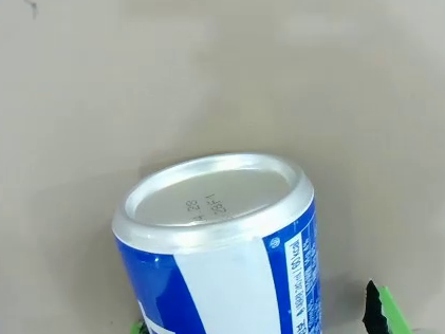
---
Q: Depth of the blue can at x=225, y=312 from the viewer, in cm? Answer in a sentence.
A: The depth is 7.7 centimeters.
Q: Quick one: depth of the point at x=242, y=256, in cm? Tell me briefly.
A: 7.3 centimeters or so.
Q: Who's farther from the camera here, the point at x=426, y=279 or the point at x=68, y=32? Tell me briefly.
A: The point at x=426, y=279, I'd say.
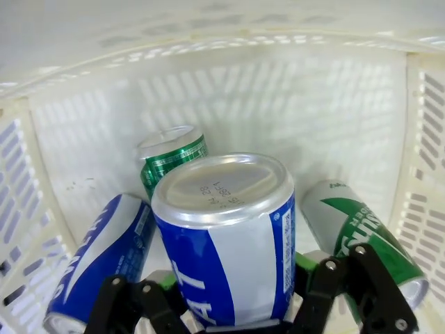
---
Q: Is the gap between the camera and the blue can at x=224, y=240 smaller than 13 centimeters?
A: Yes
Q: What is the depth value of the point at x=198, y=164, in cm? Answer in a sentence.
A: I'd say 11.9 centimeters.
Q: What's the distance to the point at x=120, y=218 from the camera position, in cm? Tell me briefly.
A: Depth: 18.1 centimeters.
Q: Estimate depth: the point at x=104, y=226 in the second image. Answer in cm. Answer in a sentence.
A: It's about 17.1 centimeters away.
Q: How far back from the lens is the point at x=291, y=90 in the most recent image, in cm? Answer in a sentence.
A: I'd estimate 18.7 centimeters.
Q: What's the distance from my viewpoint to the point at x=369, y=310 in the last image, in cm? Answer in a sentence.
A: It's 8.2 centimeters away.
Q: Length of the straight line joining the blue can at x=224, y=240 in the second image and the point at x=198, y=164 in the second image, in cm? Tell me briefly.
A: Looks like 4.6 centimeters.
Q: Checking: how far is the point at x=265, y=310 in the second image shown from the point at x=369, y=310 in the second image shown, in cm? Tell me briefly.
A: About 4.5 centimeters apart.
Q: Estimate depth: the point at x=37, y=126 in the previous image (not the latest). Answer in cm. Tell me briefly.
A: Close to 11.5 centimeters.
